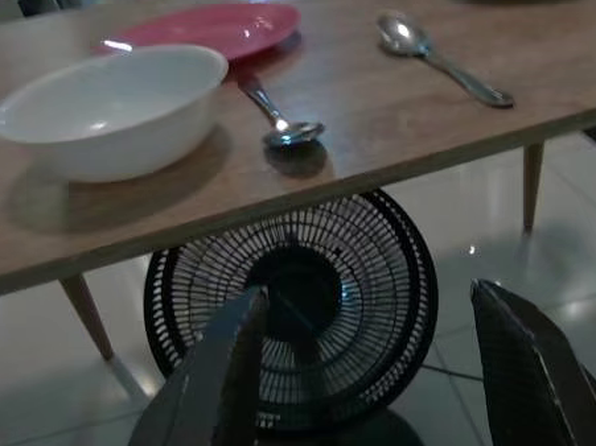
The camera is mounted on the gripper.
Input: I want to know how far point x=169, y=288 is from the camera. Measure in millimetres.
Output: Point x=169, y=288 sits about 590 millimetres away.
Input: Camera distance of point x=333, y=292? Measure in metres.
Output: 0.598 metres from the camera.
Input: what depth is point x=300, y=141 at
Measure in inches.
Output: Looks like 12.6 inches.
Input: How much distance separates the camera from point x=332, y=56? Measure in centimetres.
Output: 46.6 centimetres, roughly.
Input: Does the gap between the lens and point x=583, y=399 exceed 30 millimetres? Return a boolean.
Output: true
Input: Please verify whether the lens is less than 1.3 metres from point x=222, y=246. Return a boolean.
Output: true
